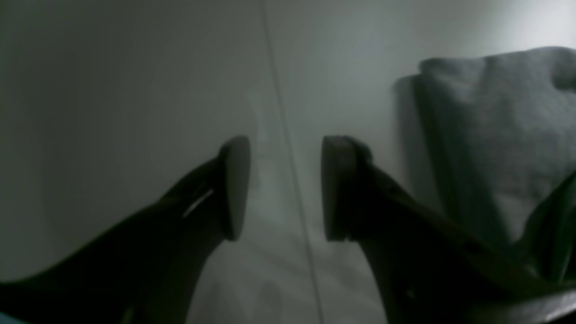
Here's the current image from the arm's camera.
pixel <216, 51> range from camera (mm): 230
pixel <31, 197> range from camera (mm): 207
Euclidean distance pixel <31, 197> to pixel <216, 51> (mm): 206
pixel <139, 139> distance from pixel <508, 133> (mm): 300
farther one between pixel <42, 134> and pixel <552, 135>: pixel <42, 134>
